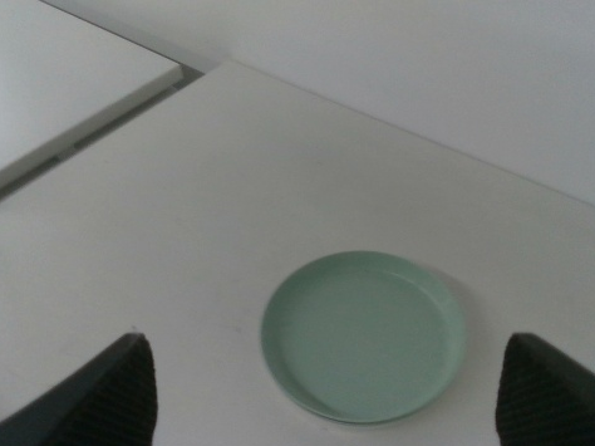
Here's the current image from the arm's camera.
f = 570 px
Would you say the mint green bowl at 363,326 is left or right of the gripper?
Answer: Confirmed: right.
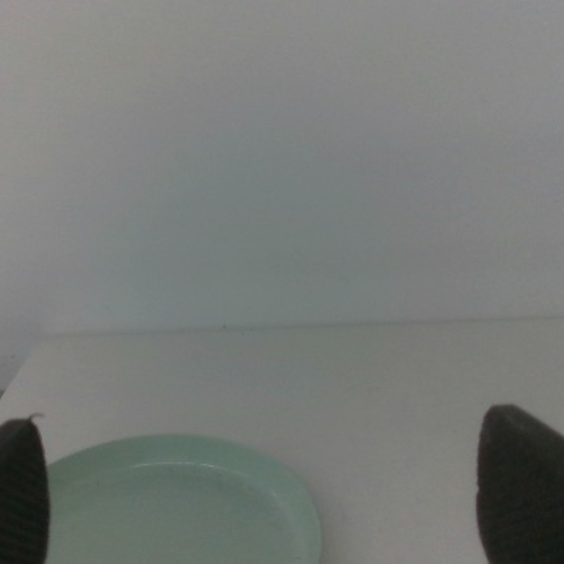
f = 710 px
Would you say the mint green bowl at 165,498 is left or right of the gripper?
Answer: Confirmed: left.
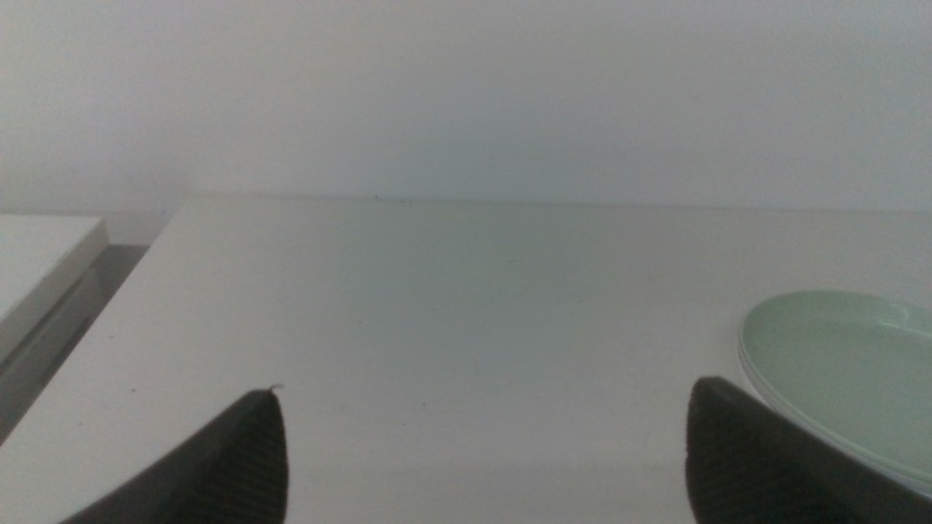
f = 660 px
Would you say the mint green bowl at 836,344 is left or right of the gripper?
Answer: Confirmed: right.
